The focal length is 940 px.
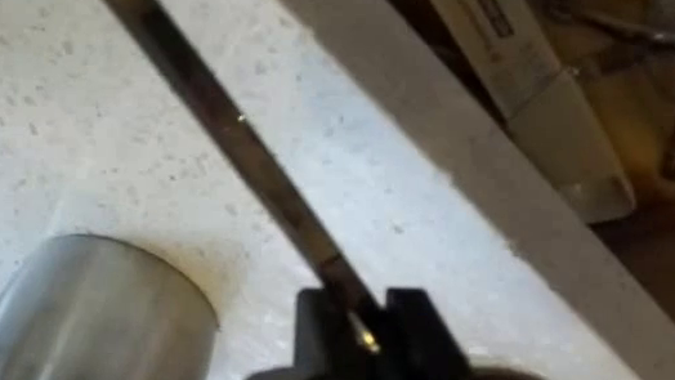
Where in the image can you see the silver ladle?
[177, 49]

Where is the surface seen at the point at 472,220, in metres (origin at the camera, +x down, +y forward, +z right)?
(0.009, 0.273, 0.037)

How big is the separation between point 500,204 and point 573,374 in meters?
0.071

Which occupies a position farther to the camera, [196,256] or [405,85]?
[196,256]

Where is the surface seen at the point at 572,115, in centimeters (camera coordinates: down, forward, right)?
(-3.0, 41.6, 9.6)

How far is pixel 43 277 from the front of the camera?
12.68 inches

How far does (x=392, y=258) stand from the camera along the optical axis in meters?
0.295

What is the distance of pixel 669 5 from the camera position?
1.219 feet

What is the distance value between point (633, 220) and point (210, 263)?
0.227 m

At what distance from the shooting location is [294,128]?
26.3cm

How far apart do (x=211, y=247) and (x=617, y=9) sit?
180 millimetres

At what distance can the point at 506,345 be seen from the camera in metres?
0.313

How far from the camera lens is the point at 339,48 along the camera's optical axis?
245 millimetres

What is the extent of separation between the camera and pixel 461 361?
0.143 m

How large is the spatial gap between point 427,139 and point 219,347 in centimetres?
14.3

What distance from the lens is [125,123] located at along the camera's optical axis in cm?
27.8
